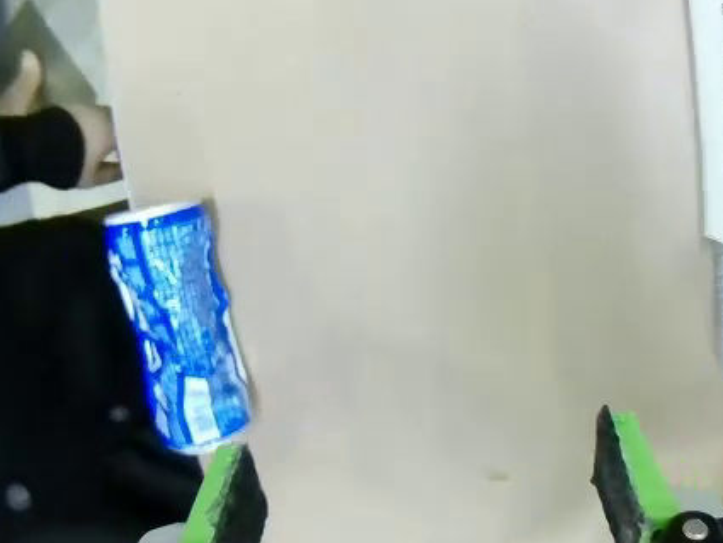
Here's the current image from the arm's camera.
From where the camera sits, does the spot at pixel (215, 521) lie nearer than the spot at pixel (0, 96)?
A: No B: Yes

B

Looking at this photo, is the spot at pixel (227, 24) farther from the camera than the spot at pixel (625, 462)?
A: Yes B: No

A

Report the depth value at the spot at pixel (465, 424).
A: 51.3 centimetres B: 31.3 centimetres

B

